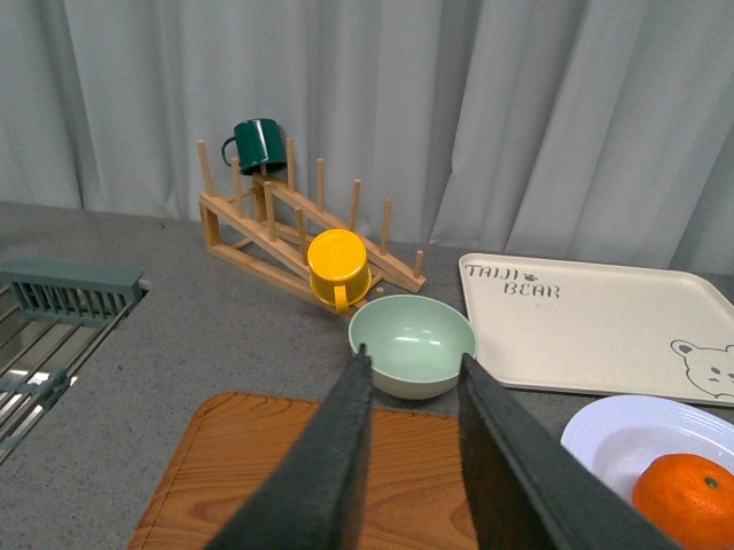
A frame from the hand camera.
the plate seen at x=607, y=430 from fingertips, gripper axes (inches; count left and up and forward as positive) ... -8.7, -10.8, 9.0
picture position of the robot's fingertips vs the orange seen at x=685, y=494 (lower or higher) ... higher
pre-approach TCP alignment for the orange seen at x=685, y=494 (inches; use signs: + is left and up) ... -9.0, -9.5
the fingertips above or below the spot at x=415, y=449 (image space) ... above
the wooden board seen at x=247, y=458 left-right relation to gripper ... left
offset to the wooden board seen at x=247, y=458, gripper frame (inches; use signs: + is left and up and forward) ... 4.6, -10.7, 7.6
